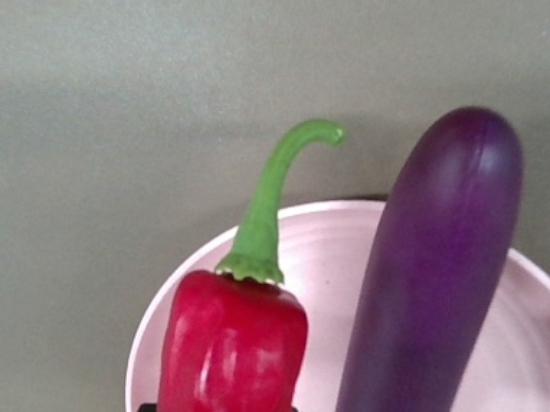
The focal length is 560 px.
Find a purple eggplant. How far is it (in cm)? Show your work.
Pixel: (445, 228)
Edges: (364, 280), (483, 320)
Size in the image = √((483 - 364)² + (320 - 280)²) = 126 px
Physical size ≈ 3.8 cm
Depth = focal length × physical size / size in the image = 560 × 3.8 / 126 = 16.9 cm
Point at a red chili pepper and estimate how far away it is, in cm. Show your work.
Pixel: (235, 346)
Edges: (164, 339), (300, 363)
Size in the image = √((300 - 164)² + (363 - 339)²) = 138 px
Physical size ≈ 3.1 cm
Depth = focal length × physical size / size in the image = 560 × 3.1 / 138 = 12.6 cm
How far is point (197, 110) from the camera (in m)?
0.232
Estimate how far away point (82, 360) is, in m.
0.283
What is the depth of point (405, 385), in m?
0.182
